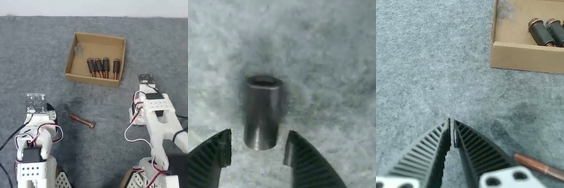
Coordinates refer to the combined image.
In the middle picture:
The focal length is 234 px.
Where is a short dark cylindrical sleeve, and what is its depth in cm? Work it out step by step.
Position in the image: (264, 113)
Endpoints: (262, 149), (264, 75)
Size in pixels = √((264 - 262)² + (149 - 75)²) = 74 px
True size ≈ 3.7 cm
Distance from the camera = focal length × true size / size in pixels = 234 × 3.7 / 74 = 11.7 cm
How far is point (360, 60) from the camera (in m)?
0.114
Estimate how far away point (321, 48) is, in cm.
11.3
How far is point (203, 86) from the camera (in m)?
0.123
